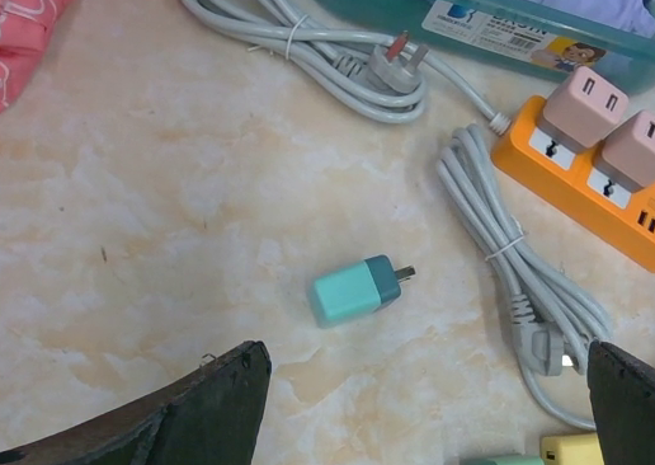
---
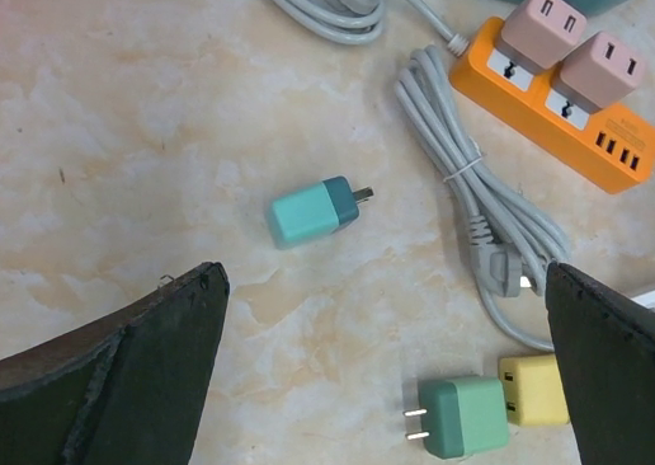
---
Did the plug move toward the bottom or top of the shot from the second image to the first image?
bottom
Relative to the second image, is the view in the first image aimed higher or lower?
higher
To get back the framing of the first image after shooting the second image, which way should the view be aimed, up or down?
up
